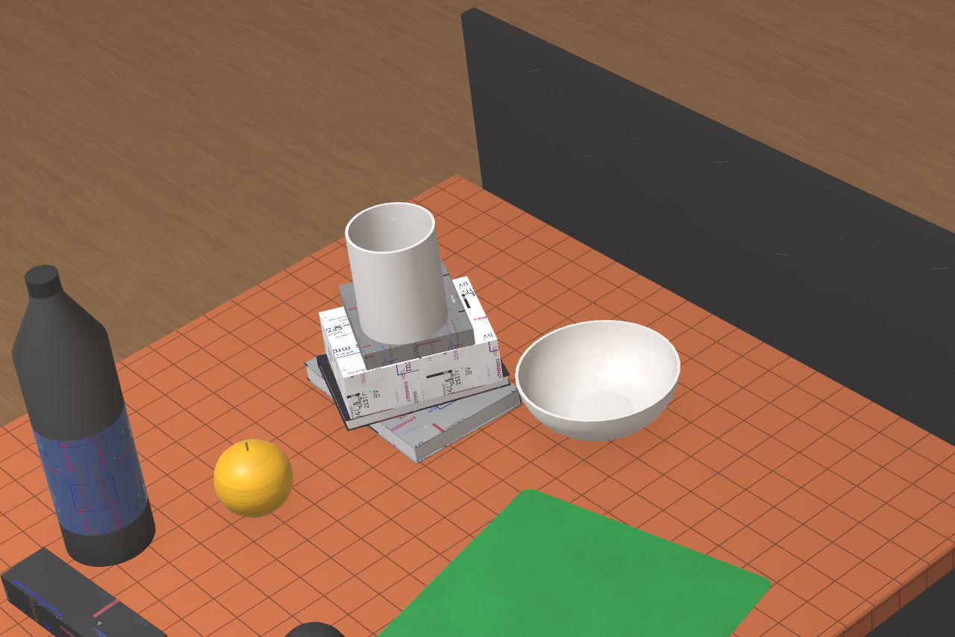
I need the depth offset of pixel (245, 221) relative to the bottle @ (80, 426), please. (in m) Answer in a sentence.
Pixel (245, 221) is farther by 2.11 m.
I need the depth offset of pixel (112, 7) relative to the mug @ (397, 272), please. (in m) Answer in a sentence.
Pixel (112, 7) is farther by 2.73 m.
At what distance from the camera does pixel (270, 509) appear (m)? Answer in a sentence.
I'd estimate 2.27 m.
